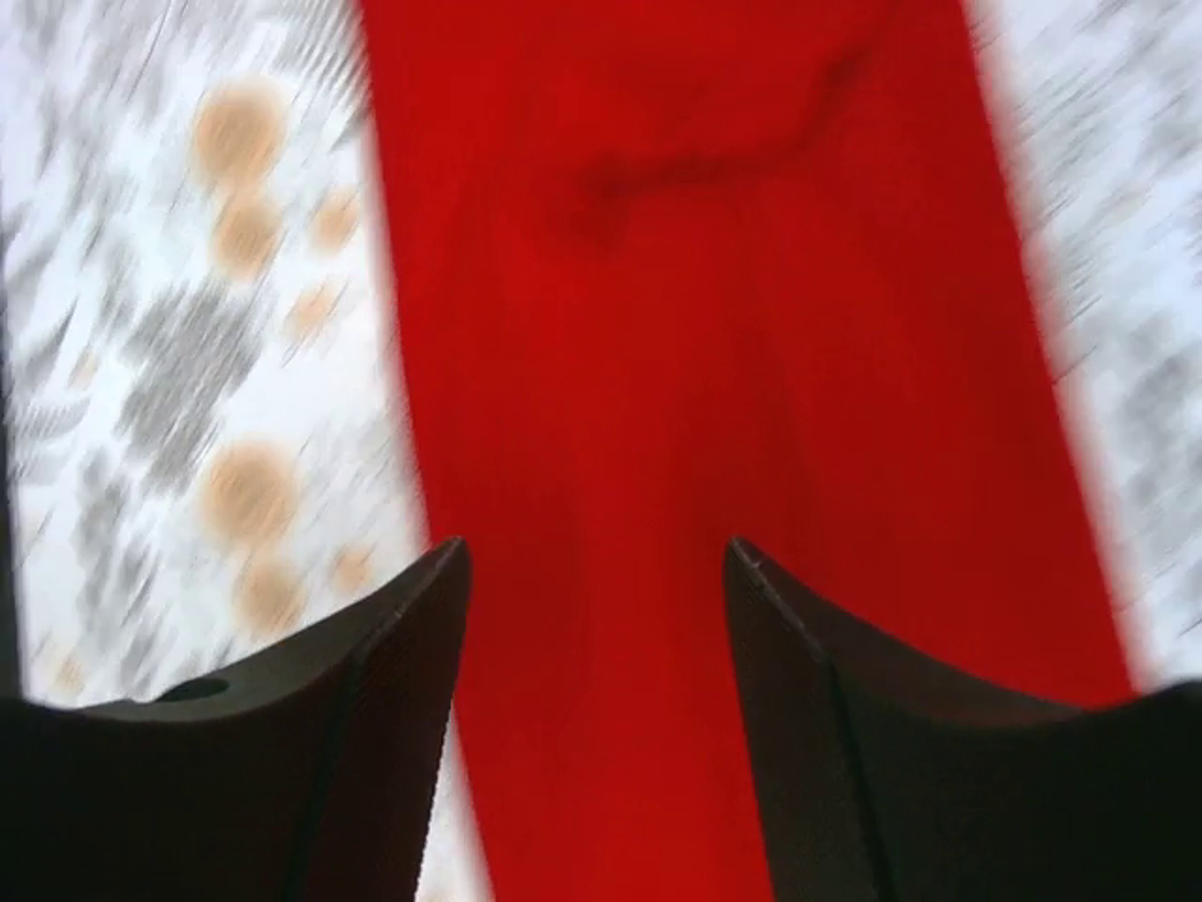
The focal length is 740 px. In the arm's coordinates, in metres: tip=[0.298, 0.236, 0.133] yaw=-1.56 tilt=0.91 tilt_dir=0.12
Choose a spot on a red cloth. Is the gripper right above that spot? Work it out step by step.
Red cloth: pixel (716, 301)
Going straight down, the gripper lands at: (643, 521)
Error right in the image ≈ 0.025 m
Error up in the image ≈ 0.078 m
Image right, in the arm's axes = (cos(yaw), sin(yaw)) = (cos(-1.56), sin(-1.56)) = (0.011, -1.000)
Image up, in the arm's axes = (-sin(yaw), cos(yaw)) = (1.000, 0.011)
Move = error right * image right + error up * image up = 0.025 * (0.011, -1.000) + 0.078 * (1.000, 0.011) = (0.078, -0.024) m
New position = tip + move = (0.298, 0.236) + (0.078, -0.024) = (0.376, 0.212) m
Distance to move = sqrt(0.078^2 + (-0.024)^2) = 0.082 m
Lined up (within 0.02 m)? 0.082 >= 0.02, so no
